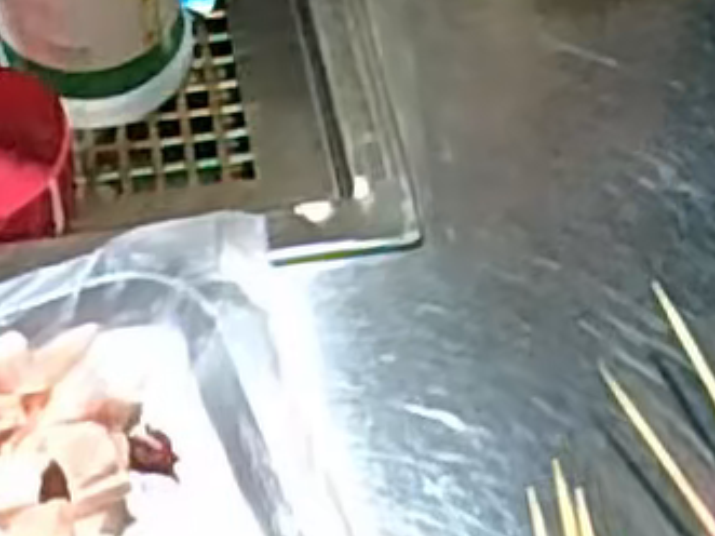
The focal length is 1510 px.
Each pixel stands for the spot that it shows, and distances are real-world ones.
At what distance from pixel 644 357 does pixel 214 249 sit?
127mm

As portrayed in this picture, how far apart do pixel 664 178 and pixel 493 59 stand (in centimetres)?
7.2

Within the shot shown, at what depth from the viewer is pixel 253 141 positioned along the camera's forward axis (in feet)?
1.657

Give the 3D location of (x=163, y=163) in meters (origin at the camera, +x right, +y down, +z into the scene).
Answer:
(-0.065, -0.035, 0.501)

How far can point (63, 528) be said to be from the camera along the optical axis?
1.215ft

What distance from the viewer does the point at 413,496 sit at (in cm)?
41.0

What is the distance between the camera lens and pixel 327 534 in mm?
400

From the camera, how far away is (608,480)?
42.7cm

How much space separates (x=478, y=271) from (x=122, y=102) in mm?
134

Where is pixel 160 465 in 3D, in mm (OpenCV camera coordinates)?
(-55, 54, 421)

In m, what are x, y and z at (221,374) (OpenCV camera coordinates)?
(-0.039, 0.030, 0.427)

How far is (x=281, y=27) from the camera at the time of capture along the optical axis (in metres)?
0.530

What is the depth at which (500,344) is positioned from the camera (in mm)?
445

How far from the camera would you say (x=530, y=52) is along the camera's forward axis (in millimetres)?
509

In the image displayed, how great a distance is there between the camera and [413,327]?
442 millimetres
